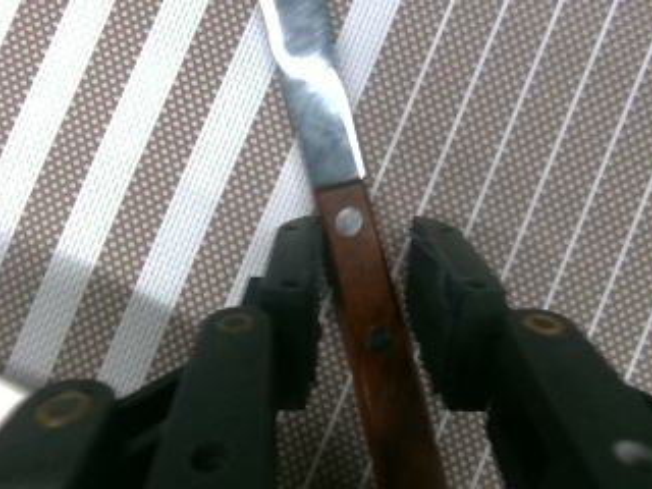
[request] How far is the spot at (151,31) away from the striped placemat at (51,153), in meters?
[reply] 0.040 m
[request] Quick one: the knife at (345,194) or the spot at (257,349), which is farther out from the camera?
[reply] the knife at (345,194)
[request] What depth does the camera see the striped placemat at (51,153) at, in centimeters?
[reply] 11.2 cm
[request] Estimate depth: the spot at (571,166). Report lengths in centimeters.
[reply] 11.1 cm
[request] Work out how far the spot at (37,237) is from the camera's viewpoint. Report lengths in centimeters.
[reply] 11.1 cm
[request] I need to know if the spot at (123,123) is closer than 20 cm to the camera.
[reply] yes
